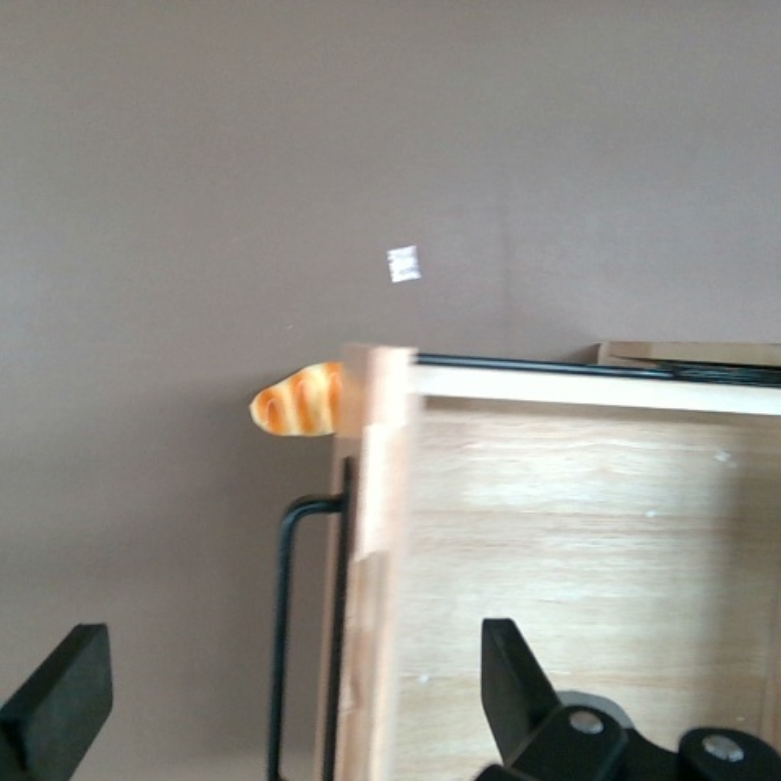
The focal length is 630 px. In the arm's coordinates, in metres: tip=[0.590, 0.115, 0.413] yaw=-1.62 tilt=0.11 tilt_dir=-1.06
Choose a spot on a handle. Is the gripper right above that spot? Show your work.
Handle: pixel (321, 503)
Going straight down, the gripper lands at: (279, 414)
Error right in the image: about 0.018 m
Error up in the image: about -0.013 m
Image right, in the arm's axes = (cos(yaw), sin(yaw)) = (cos(-1.62), sin(-1.62)) = (-0.049, -0.999)
Image up, in the arm's axes = (-sin(yaw), cos(yaw)) = (0.999, -0.049)
Move = error right * image right + error up * image up = 0.018 * (-0.049, -0.999) + (-0.013) * (0.999, -0.049) = (-0.014, -0.017) m
New position = tip + move = (0.590, 0.115) + (-0.014, -0.017) = (0.576, 0.098) m
Length of the move = sqrt((-0.014)^2 + (-0.017)^2) = 0.022 m
Lined up (within 0.02 m)? 0.022 >= 0.02, so no
